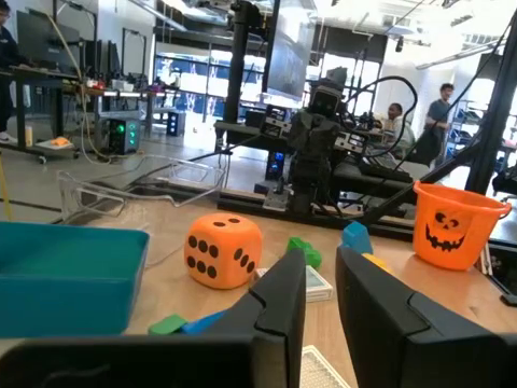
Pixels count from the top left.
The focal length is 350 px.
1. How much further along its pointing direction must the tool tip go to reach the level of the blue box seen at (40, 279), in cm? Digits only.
16.7
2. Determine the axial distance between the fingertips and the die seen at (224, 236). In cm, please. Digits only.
30.1
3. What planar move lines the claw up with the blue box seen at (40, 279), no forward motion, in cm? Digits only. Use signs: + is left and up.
[+22.9, -11.8]
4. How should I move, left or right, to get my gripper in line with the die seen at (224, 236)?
left
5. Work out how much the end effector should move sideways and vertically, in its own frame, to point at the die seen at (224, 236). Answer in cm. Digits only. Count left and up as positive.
[+8.9, -14.1]
